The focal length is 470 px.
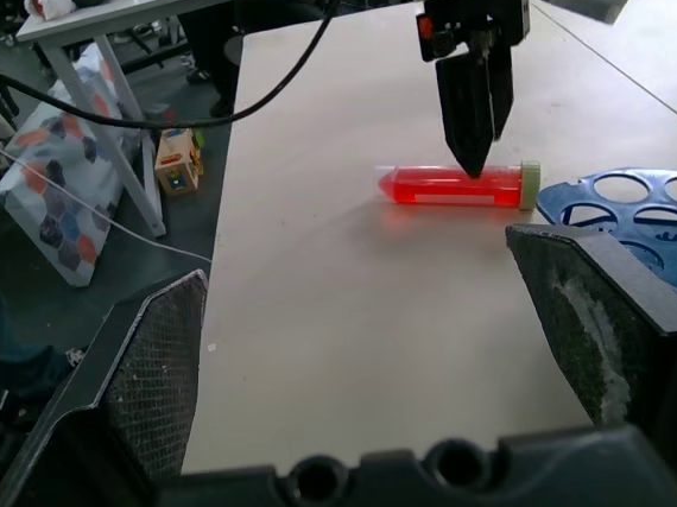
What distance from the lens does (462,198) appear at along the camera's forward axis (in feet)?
1.08

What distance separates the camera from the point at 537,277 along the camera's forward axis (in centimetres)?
9.3

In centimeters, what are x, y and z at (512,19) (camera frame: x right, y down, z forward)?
(9.7, -13.0, 26.2)

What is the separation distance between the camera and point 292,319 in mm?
284

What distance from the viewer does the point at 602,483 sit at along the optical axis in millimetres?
45

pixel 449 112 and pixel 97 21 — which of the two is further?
pixel 97 21

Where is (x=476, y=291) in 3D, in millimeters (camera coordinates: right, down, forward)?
(85, 23, 292)

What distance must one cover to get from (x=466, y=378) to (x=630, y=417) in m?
0.19

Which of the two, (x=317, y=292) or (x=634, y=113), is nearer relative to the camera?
(x=317, y=292)

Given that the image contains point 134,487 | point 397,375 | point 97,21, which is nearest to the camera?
point 134,487

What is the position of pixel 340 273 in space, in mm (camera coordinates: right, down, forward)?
(1, 13, 310)

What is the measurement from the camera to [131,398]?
2.60 inches

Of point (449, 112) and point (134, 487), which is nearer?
point (134, 487)

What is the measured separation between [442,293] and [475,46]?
14.5 cm

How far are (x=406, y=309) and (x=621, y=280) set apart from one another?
0.711 feet

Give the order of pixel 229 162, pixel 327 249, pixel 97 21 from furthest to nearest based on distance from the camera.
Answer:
1. pixel 97 21
2. pixel 229 162
3. pixel 327 249

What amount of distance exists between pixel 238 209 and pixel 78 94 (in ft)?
3.69

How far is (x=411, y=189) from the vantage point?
33.8 centimetres

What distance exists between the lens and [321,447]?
227 mm

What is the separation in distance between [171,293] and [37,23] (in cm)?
137.5

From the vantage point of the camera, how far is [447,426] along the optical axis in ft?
0.76

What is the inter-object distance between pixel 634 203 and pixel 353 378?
0.19 metres

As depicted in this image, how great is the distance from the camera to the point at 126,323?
0.07 m
